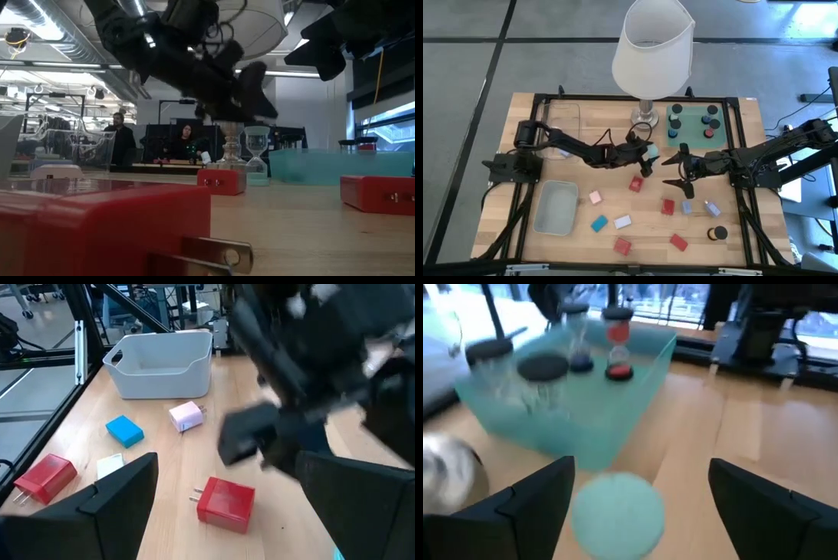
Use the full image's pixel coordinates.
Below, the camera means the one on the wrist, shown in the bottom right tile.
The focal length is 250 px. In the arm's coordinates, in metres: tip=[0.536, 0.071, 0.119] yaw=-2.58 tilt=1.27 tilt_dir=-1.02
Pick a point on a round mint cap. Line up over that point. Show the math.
Round mint cap: at (616, 513)
Spot straight below the gripper: (637, 495)
Offset right in the image: about -0.009 m
Offset up in the image: about -0.009 m
Image right, in the arm's axes = (cos(yaw), sin(yaw)) = (cos(-2.58), sin(-2.58)) = (-0.846, -0.533)
Image up, in the arm's axes = (-sin(yaw), cos(yaw)) = (0.533, -0.846)
Move = offset right * image right + offset up * image up = -0.009 * (-0.846, -0.533) + (-0.009) * (0.533, -0.846) = (0.003, 0.012) m
Goal = tip + move = (0.536, 0.071) + (0.003, 0.012) = (0.539, 0.083) m
Length of the move = sqrt(0.003^2 + 0.012^2) = 0.012 m
Lined up already (within 0.02 m)? 0.012 < 0.02, so yes
